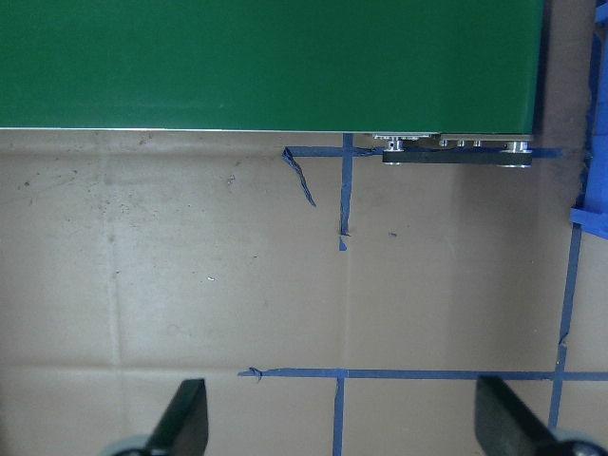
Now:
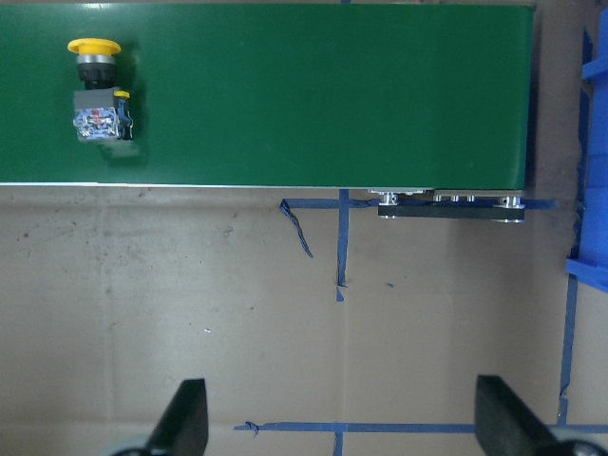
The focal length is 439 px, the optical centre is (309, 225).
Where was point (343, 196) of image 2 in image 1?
[347, 143]
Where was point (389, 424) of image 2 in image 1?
[389, 370]
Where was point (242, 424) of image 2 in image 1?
[246, 370]
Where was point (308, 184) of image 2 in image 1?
[312, 128]
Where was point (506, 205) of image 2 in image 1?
[513, 150]
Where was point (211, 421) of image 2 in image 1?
[215, 367]
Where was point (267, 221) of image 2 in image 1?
[270, 170]
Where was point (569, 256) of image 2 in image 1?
[574, 205]
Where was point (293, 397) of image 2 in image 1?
[295, 344]
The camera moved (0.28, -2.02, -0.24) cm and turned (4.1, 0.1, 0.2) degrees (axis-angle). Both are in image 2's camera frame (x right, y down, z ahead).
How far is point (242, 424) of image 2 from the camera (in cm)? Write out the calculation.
Match in image 1: (246, 370)
Lens distortion: small
With the camera's turn undone = (246, 370) rotated by (-4.1, -0.1, -0.2) degrees = (244, 406)
Shift in y = 406 - 424 = -18 px
Pixels from centre = 406 - 225 = 181 px
Depth = (focal length * move down - pixels from centre * move ahead) / shift = (439 * (-2.02) - 181 * (-0.24)) / (-18) = (-886.78 - (-43.44)) / (-18) = -843.34 / (-18) = 46.9 cm
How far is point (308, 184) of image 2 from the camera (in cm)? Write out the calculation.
Match in image 1: (312, 128)
Lens distortion: small
With the camera's turn undone = (312, 128) rotated by (-4.1, -0.1, -0.2) degrees = (311, 160)
Shift in y = 160 - 184 = -24 px
Pixels from centre = 160 - 225 = -65 px
Depth = (focal length * move down - pixels from centre * move ahead) / shift = (439 * (-2.02) - (-65) * (-0.24)) / (-24) = (-886.78 - 15.6) / (-24) = -902.38 / (-24) = 37.6 cm
